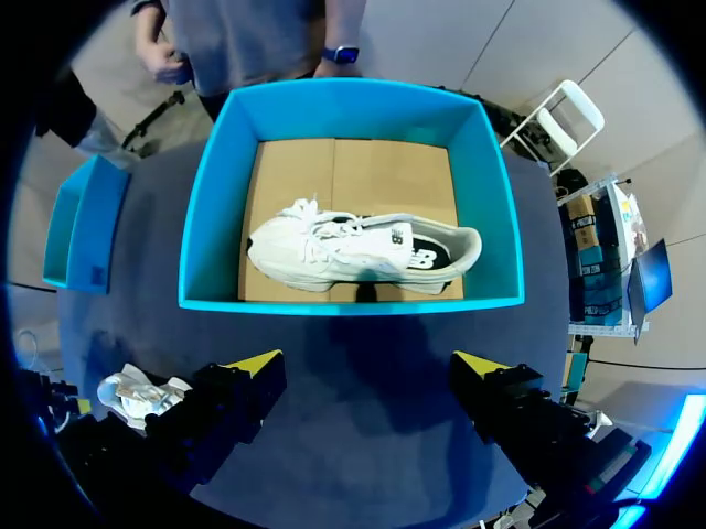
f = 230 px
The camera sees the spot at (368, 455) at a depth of 304 millimeters.
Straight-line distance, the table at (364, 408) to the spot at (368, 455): 102 millimeters.
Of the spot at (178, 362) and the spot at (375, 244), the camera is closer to the spot at (375, 244).
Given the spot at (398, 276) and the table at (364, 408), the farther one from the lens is the table at (364, 408).
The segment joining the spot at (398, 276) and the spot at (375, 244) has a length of 44 millimeters.
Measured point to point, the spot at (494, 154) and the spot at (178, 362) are 599 millimeters apart.
